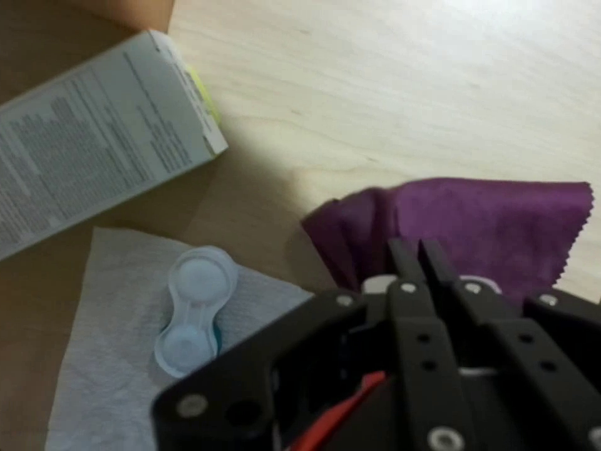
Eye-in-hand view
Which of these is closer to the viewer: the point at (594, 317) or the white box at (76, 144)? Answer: the point at (594, 317)
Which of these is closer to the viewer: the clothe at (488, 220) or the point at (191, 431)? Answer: the point at (191, 431)
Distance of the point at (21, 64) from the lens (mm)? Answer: 209 millimetres
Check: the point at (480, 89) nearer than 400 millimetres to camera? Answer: yes
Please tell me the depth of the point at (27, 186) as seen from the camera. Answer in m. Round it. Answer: 0.19 metres
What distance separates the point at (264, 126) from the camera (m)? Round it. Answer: 0.21 metres
